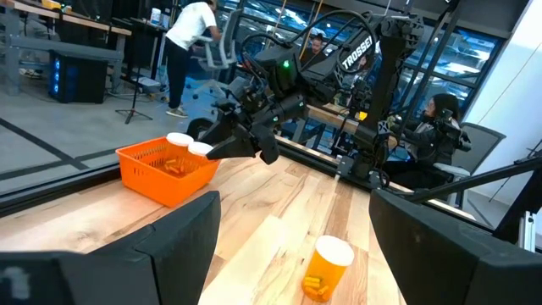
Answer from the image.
Of the point at (270, 102) and the point at (80, 162), the more remote from the camera is the point at (80, 162).
Of the point at (40, 43) and the point at (419, 25), the more remote from the camera is the point at (40, 43).
Of the point at (158, 152) and the point at (69, 185), the more remote from the camera is the point at (158, 152).
The scene depth at the point at (94, 48) is 116.7 inches.
